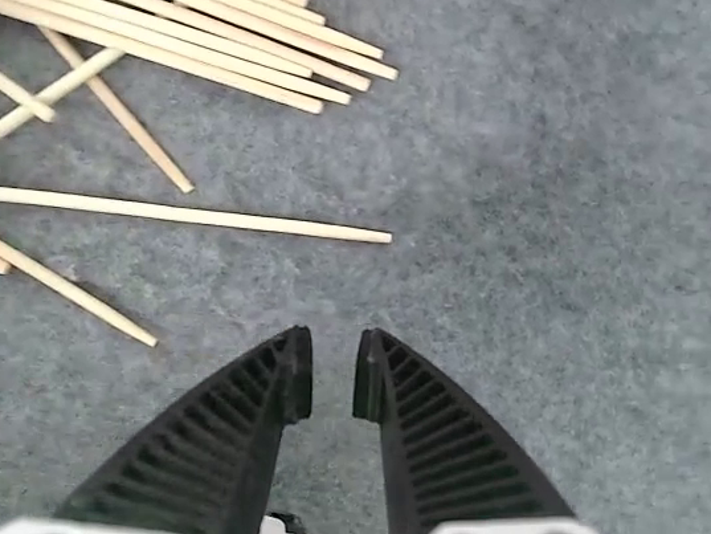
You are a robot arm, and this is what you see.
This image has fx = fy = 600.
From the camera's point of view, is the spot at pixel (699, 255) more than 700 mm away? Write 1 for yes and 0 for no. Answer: 0
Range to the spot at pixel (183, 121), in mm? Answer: 249 mm.
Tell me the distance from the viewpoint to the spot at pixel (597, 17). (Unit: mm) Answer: 268 mm.
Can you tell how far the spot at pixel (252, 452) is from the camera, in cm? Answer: 9.8 cm.
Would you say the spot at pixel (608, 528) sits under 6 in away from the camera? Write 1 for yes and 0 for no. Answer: 0
